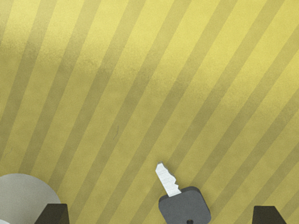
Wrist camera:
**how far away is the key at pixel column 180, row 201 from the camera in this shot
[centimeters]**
15.0 cm from the camera.

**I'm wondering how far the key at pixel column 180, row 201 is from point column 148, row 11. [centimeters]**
~9.9 cm

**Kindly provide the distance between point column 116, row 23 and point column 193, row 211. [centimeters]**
roughly 10.6 cm

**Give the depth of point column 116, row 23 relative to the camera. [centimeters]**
Point column 116, row 23 sits about 12.3 cm away.

